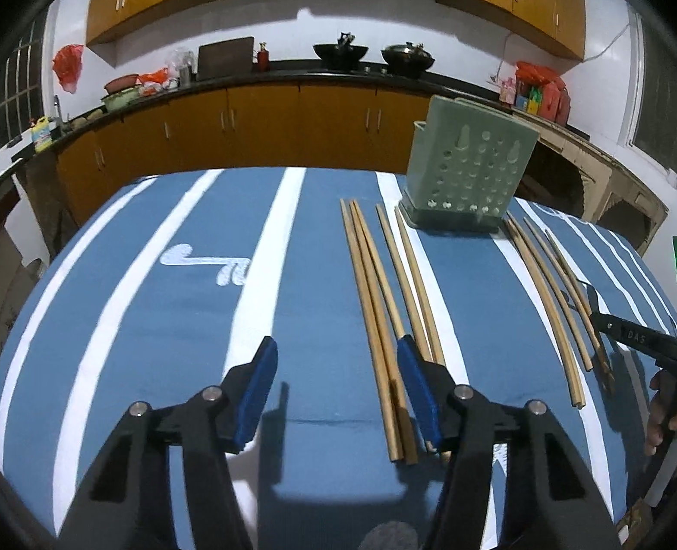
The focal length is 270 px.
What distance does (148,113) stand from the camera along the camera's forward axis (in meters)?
1.035

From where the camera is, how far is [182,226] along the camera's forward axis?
0.257m

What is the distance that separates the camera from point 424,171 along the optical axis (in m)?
0.237

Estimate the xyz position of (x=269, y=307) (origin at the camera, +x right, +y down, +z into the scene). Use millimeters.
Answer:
(-50, 24, 189)

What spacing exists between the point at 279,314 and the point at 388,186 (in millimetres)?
252

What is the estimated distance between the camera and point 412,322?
0.186 metres

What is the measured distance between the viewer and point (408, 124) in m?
1.202

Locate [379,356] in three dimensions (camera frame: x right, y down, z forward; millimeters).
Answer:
(26, 52, 162)

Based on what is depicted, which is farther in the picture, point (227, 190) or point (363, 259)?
point (227, 190)

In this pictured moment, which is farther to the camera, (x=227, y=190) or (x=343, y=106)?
(x=343, y=106)

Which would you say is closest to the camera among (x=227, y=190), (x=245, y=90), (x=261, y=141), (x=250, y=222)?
(x=250, y=222)

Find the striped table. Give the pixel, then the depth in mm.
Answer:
(166, 297), 185 mm

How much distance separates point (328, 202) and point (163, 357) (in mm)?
240

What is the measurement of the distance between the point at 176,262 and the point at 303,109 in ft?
4.104

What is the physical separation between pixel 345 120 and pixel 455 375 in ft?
4.435

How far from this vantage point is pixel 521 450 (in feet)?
0.163

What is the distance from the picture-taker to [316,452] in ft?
0.392

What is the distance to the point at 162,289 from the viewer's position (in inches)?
7.51
